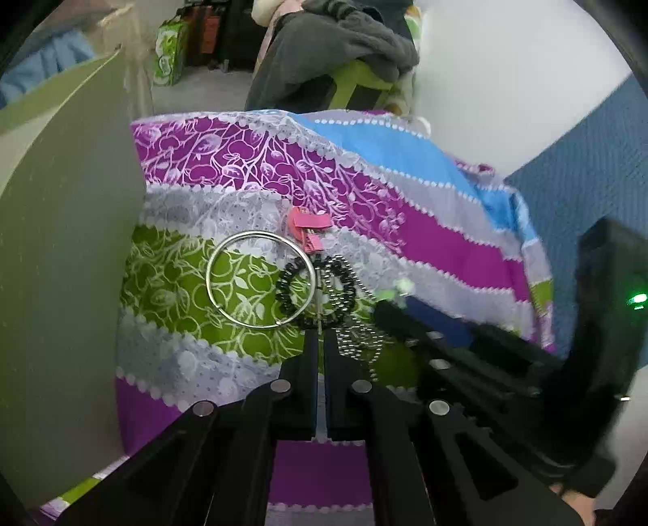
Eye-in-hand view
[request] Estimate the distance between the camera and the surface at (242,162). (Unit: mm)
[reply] approx. 176 millimeters
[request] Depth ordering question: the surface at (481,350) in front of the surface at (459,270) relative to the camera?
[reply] yes
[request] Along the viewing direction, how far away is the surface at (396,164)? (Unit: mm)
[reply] approx. 259 millimeters
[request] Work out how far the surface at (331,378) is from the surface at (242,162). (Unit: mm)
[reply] approx. 167 millimeters
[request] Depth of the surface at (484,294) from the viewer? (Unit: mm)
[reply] approx. 233 millimeters
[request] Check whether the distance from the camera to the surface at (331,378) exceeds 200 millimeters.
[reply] no
